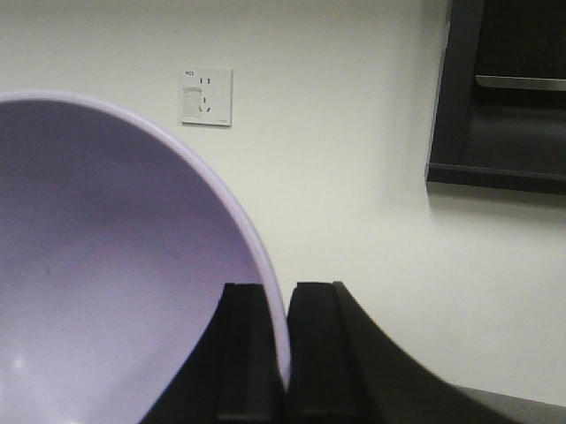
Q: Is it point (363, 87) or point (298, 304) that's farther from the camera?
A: Point (363, 87).
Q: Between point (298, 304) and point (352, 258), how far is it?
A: 59.5 cm.
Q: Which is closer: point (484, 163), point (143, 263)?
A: Point (143, 263).
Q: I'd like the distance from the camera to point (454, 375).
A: 66.9 cm.
